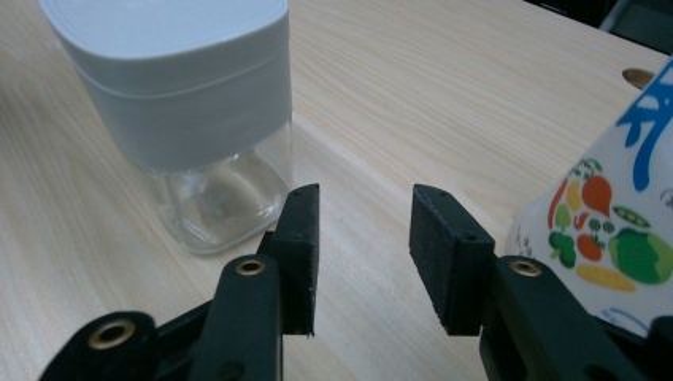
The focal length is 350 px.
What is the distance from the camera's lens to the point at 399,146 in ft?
0.82

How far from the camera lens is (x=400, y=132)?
0.850 ft

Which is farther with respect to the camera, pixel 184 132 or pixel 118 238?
pixel 118 238

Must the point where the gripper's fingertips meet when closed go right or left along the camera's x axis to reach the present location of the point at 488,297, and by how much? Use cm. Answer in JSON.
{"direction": "right", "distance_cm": 2.5}

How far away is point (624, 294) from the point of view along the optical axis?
0.409 ft

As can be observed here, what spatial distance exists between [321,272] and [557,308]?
13.3 cm

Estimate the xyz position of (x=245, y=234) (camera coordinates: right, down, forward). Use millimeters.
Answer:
(-50, 25, 192)

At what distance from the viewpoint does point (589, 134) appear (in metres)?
0.28

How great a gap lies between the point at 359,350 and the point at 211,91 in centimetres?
12.7

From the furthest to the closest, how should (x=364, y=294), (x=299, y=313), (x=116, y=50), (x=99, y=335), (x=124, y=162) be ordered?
(x=124, y=162) > (x=364, y=294) > (x=116, y=50) > (x=299, y=313) > (x=99, y=335)

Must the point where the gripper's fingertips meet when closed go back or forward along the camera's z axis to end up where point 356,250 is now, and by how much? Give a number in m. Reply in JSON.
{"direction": "forward", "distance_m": 0.080}

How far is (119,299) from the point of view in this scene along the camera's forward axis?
0.537 feet

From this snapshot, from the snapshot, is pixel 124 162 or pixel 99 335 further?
pixel 124 162

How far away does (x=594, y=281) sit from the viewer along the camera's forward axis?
134 mm

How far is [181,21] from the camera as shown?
0.11 metres

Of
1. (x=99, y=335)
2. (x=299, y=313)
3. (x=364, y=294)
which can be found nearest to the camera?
(x=99, y=335)

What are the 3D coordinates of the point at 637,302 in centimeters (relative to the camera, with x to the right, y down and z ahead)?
(10.7, 4.0, 12.2)

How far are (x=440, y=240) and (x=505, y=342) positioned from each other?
25 millimetres

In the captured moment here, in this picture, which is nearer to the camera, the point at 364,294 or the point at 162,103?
the point at 162,103

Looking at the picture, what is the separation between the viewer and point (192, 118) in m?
0.11

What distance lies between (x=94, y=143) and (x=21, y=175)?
0.137 ft

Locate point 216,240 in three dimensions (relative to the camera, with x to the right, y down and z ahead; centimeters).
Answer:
(-6.5, 2.8, 18.8)

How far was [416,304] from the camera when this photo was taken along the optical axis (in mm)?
175

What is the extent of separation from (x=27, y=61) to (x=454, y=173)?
0.34 meters

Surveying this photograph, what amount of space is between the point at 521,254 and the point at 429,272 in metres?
0.11

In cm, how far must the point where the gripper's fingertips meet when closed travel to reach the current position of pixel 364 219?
9.4

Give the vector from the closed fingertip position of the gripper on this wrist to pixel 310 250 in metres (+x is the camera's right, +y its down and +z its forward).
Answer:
(-0.014, 0.006, -0.038)
